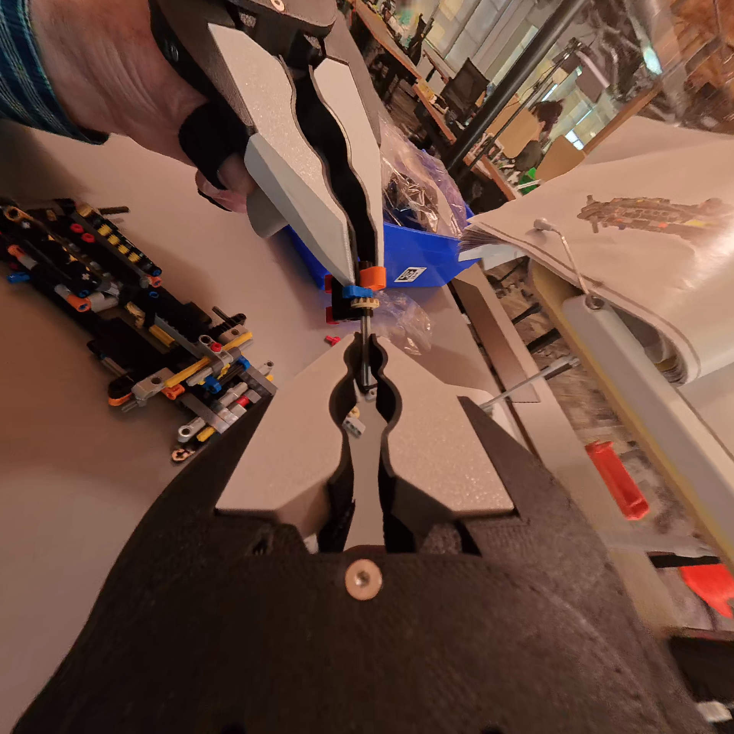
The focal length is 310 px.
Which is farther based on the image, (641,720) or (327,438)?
(327,438)

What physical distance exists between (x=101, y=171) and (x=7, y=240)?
121 mm

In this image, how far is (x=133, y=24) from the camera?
13.5 centimetres

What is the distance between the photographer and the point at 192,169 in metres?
0.319

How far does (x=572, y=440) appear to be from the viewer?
504mm

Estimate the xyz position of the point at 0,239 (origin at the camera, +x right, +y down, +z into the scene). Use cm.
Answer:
(-20.5, -7.1, 17.2)

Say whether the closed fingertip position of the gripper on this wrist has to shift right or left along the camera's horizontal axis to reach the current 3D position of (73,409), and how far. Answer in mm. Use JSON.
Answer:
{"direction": "left", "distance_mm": 159}

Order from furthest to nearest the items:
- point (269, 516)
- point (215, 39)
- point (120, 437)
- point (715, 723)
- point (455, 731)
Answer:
1. point (715, 723)
2. point (120, 437)
3. point (215, 39)
4. point (269, 516)
5. point (455, 731)

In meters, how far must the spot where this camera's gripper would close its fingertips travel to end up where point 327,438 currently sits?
0.081

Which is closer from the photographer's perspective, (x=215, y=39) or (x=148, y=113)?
(x=215, y=39)

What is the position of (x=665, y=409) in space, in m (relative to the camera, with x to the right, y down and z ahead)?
(0.177, 0.025, 0.183)

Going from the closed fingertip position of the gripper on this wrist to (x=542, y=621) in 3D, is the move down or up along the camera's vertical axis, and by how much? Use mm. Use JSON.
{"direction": "down", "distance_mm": 52}

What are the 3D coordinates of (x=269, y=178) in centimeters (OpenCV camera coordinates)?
(-3.8, -7.4, 12.0)

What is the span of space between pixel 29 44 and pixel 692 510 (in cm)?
44.1

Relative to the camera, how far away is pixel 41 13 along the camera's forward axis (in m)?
0.146

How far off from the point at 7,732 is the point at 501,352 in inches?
22.47

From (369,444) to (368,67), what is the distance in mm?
5702

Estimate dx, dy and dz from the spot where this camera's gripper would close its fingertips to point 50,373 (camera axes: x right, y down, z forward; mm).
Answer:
(-174, 18, 16)

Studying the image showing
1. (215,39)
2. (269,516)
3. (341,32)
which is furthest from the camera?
(341,32)

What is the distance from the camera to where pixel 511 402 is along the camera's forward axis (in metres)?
0.454

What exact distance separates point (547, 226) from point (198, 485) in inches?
11.35

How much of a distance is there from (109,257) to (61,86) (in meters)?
0.087

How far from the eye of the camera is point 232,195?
0.183m

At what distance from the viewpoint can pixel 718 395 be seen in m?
0.190

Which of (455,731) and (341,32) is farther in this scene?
(341,32)

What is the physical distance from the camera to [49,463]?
0.495 feet

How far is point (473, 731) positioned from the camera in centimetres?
3.6
